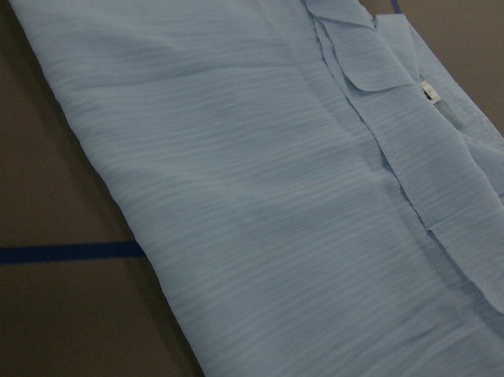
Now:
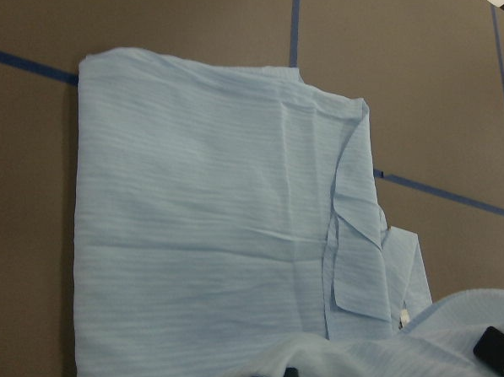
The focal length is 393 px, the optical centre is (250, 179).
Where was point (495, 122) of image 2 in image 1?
out of view
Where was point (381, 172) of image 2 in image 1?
out of view
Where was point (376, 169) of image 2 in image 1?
out of view
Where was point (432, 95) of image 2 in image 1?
out of view
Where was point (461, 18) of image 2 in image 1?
out of view
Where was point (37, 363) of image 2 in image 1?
out of view
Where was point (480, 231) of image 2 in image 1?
out of view
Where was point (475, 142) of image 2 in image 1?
out of view
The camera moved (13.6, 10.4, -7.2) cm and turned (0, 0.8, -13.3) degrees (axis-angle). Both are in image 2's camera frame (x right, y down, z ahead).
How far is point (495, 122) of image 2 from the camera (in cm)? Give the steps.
Match in image 1: out of view, so can't triangulate
Depth by eye ≈ 60.0 cm
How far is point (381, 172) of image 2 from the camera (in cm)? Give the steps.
Match in image 1: out of view, so can't triangulate
Depth by eye ≈ 46.2 cm
